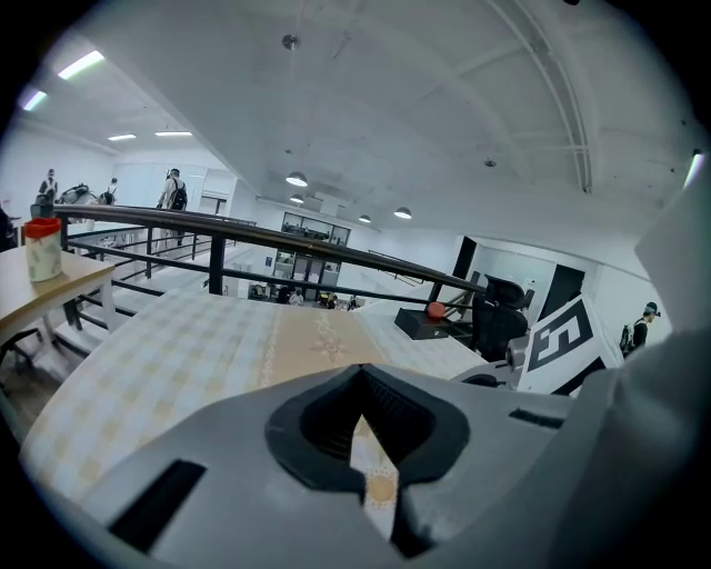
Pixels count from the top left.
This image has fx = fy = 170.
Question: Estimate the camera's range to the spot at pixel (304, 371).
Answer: around 0.334 m

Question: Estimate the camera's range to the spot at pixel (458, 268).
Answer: around 4.460 m

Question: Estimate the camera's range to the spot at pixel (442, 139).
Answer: around 2.484 m

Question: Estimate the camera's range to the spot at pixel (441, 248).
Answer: around 4.891 m

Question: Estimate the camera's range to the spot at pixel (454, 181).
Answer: around 3.643 m

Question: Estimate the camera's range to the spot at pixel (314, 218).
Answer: around 6.682 m

